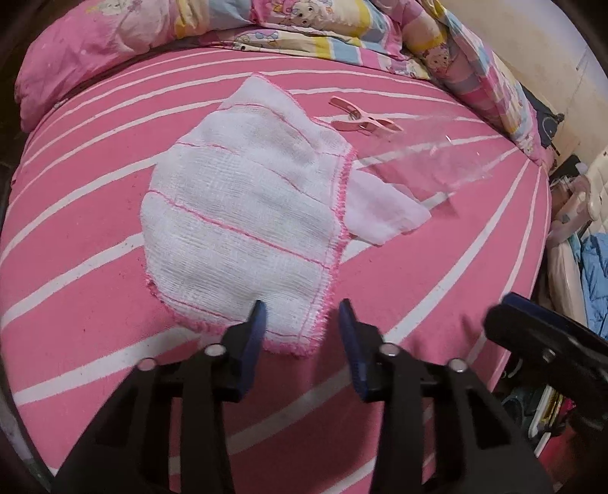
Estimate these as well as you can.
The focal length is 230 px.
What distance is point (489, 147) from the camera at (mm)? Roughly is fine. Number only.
376
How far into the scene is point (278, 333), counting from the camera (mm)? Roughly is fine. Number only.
114
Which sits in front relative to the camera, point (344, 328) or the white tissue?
point (344, 328)
